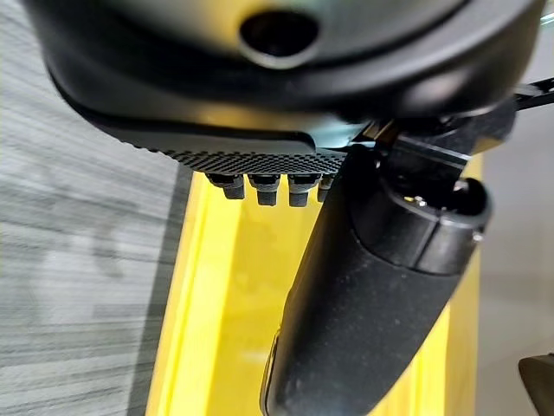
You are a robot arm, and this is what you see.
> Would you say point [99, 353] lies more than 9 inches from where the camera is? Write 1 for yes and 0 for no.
1
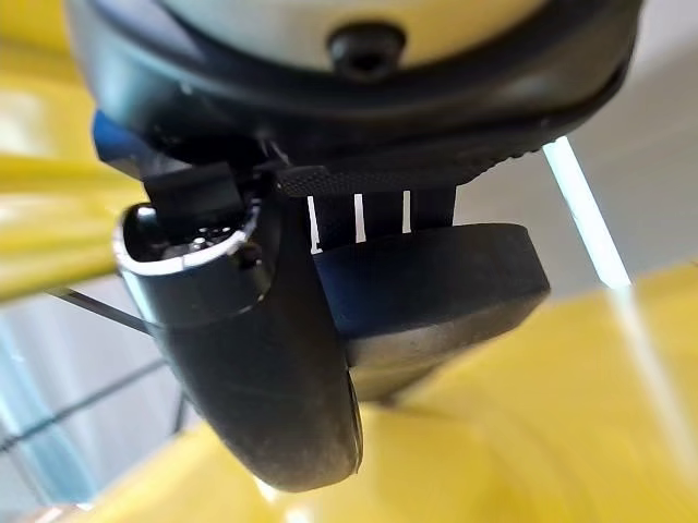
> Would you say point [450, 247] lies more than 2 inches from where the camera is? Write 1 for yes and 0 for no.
1
